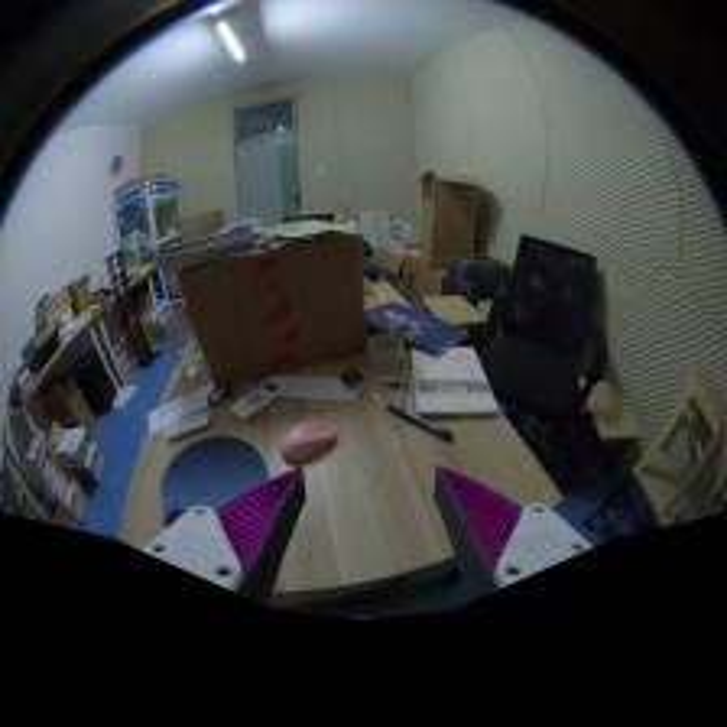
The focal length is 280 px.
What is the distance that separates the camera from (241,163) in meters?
2.81

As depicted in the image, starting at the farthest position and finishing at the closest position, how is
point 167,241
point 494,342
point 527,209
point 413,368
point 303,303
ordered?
point 167,241, point 527,209, point 494,342, point 413,368, point 303,303

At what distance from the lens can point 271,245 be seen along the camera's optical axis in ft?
1.78

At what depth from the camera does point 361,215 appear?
3255mm

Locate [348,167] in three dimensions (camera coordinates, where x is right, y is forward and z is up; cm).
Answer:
(-20.2, 313.5, 261.3)

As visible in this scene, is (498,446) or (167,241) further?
(167,241)

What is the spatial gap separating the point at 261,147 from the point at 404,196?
2119 mm

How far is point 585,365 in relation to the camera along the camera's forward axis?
1.08 metres

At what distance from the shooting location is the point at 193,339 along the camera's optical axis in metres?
0.68

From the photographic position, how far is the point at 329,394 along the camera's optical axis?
24.66 inches

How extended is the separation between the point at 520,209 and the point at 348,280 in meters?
1.74

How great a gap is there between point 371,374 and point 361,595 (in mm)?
862

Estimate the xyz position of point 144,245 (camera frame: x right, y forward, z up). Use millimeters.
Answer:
(-2652, 2395, 1421)

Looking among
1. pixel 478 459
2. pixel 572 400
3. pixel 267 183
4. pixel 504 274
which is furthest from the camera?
pixel 267 183

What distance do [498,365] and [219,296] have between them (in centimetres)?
111.8

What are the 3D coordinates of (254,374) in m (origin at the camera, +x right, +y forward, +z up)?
(-0.273, 0.675, -0.030)

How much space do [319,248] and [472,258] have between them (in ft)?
5.35

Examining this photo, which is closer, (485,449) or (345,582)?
(345,582)

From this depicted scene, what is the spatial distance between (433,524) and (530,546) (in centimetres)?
35.0

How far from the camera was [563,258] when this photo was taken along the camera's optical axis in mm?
1110

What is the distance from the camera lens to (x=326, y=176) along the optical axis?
3158 millimetres

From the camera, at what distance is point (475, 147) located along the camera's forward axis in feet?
6.00

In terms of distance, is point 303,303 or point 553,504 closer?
point 553,504
